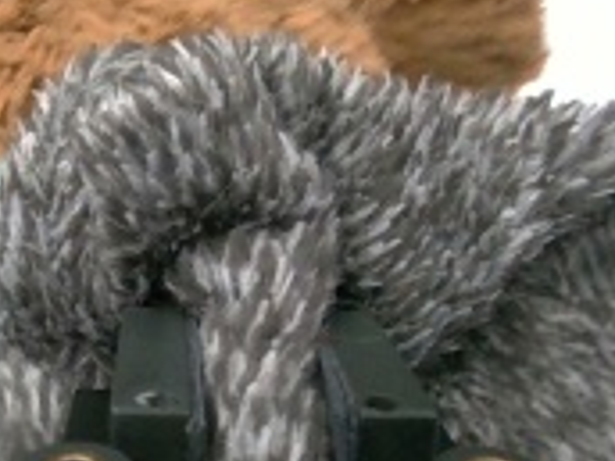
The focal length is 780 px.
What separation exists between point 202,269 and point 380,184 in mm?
26

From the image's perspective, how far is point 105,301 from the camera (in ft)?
0.292

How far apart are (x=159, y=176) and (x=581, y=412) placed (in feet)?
0.186

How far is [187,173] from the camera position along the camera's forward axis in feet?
0.289

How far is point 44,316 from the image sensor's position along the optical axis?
0.289ft

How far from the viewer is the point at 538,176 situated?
0.349 feet

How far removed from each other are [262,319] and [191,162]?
0.020 meters

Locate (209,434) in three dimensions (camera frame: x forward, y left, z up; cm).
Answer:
(7.7, 1.0, -2.0)

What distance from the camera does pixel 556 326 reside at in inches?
4.08

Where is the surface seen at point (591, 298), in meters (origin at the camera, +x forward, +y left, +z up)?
(0.105, -0.035, -0.009)

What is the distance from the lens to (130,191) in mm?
87

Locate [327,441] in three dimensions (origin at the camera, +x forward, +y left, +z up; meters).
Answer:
(0.080, -0.002, -0.022)

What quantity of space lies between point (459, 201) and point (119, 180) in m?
0.043

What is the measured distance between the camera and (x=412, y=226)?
10.0 cm

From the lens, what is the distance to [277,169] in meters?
0.092

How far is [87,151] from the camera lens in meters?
0.087
